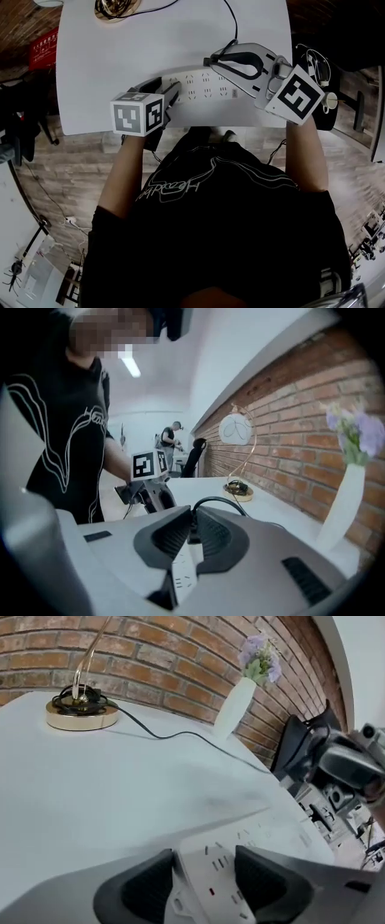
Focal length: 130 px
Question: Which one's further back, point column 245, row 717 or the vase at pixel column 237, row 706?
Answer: Point column 245, row 717.

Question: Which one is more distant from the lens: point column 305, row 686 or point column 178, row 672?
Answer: Point column 305, row 686.

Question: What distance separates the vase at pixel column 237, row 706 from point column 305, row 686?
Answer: Approx. 56.5 cm.

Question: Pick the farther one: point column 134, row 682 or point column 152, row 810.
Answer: Point column 134, row 682.

